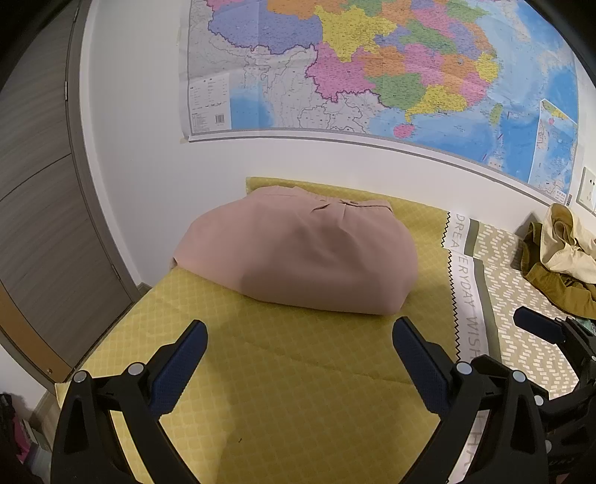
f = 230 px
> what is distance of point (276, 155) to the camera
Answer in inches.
17.6 inches
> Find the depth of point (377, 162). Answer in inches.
15.1 inches
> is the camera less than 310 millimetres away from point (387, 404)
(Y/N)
Y
